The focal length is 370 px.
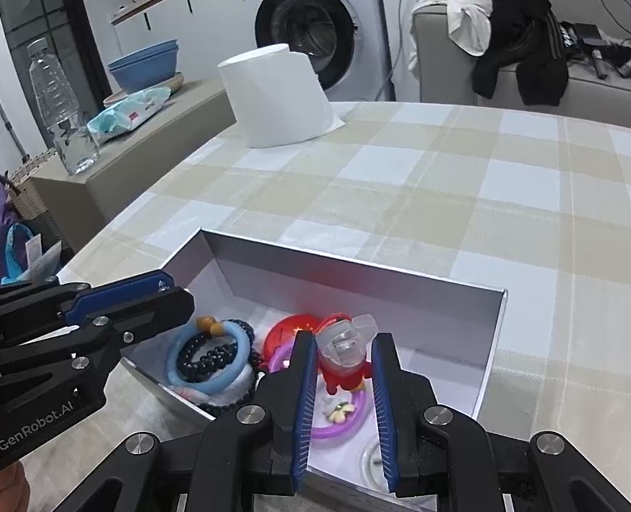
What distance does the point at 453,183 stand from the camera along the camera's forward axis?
0.317 m

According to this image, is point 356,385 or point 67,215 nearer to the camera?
point 356,385

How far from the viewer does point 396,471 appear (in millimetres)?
64

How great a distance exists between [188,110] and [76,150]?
194 mm

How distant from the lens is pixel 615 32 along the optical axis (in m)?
0.867

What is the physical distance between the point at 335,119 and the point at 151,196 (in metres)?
0.261

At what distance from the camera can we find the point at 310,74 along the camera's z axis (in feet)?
1.456

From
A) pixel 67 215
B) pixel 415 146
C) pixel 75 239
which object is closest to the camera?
pixel 415 146

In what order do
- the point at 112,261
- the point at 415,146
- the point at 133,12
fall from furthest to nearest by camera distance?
the point at 133,12, the point at 415,146, the point at 112,261

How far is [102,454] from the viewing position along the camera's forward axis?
0.182 m

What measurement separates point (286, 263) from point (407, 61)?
1259 mm

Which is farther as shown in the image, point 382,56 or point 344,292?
point 382,56

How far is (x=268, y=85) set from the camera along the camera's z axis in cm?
41.4

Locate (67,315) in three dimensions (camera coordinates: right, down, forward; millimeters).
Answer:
(-117, 28, 144)

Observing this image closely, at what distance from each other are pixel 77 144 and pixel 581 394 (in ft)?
2.056

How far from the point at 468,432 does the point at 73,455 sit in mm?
249

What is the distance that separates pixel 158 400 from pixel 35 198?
41.11 inches

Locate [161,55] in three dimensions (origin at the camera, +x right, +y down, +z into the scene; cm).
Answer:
(-32.5, -40.8, 63.2)

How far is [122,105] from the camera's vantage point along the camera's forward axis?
0.520m

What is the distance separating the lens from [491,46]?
0.867 meters

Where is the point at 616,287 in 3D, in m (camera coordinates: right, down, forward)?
(0.205, 0.023, 0.190)

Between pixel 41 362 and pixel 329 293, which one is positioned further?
pixel 329 293

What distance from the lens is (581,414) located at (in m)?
0.142
